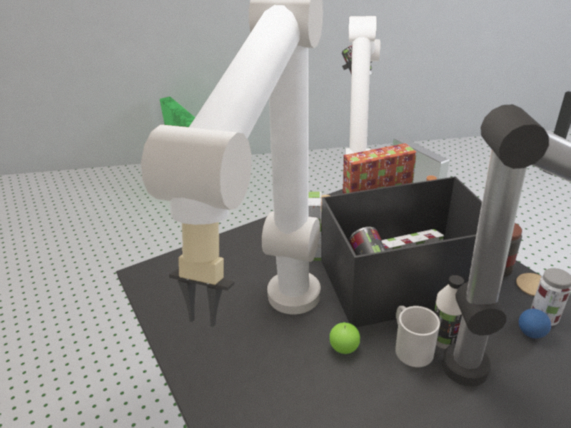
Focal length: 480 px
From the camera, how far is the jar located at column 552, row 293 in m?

1.087

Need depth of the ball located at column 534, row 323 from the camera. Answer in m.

1.080

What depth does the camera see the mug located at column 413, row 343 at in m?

1.027

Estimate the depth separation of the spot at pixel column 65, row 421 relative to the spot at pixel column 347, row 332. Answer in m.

0.778

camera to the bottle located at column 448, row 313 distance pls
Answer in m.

1.043

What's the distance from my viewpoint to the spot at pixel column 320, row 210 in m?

1.288

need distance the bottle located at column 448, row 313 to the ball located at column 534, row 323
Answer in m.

0.212

